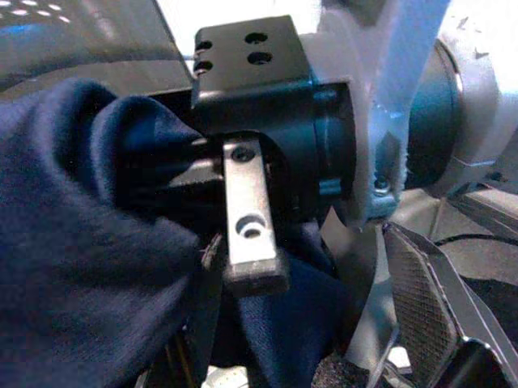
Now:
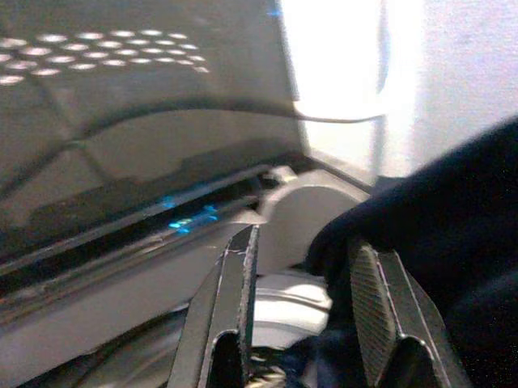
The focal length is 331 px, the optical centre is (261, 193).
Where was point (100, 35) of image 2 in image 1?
out of view
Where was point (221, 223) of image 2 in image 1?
hidden
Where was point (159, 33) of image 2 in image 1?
out of view
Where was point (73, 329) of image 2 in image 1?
out of view
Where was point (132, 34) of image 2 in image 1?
out of view
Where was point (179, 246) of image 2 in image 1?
hidden
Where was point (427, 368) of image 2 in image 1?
on the gripper
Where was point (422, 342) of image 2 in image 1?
on the gripper
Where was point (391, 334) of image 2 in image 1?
on the gripper
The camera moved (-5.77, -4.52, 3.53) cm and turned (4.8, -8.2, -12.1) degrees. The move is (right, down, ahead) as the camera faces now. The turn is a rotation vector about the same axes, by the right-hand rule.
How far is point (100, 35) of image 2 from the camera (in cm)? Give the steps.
Match in image 1: out of view, so can't triangulate
Depth ≈ 24.3 cm
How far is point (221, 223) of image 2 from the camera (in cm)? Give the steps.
Match in image 1: hidden, so can't triangulate
Depth ≈ 29.6 cm
